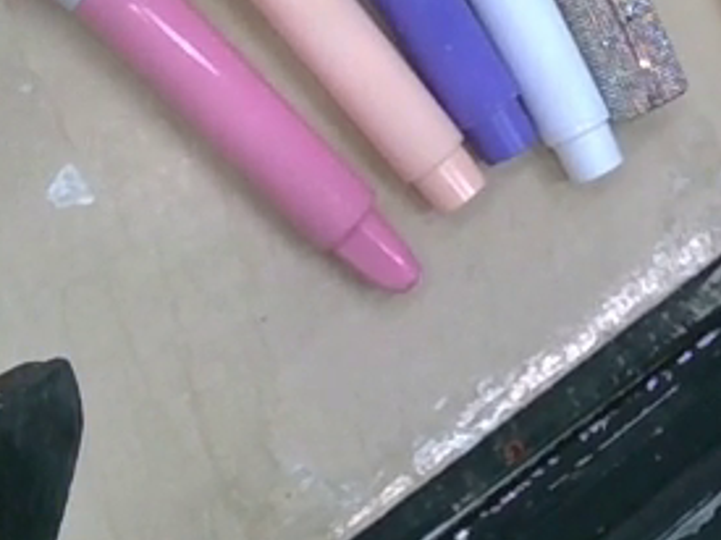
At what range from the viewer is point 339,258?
473mm

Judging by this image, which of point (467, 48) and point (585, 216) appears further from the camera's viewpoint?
point (585, 216)

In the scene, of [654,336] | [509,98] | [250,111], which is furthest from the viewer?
[654,336]

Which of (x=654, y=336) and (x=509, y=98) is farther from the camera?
(x=654, y=336)

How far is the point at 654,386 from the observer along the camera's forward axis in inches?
19.91

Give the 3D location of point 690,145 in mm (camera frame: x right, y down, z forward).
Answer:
(155, -58, 515)

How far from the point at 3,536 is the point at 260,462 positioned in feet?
1.110

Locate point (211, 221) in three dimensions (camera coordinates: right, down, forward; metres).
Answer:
(-0.058, -0.020, 0.461)

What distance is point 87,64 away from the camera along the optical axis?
0.451 meters

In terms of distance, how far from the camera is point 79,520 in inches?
17.59

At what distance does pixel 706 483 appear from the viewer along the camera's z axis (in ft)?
1.662

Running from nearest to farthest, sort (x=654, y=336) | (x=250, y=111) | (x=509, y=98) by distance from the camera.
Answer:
(x=250, y=111) → (x=509, y=98) → (x=654, y=336)

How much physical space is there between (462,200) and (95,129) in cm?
14.8

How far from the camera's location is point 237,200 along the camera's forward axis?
0.464m

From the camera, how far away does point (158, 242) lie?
17.94 inches

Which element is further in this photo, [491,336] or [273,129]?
[491,336]

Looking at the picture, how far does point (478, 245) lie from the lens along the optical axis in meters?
0.489

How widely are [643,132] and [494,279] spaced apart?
0.100 metres

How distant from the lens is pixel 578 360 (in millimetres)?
500

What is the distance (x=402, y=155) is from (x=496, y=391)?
0.112 m

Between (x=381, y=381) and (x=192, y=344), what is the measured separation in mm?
79

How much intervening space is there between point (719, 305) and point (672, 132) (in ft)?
0.274

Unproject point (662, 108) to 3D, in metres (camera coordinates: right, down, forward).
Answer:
(0.141, -0.075, 0.512)
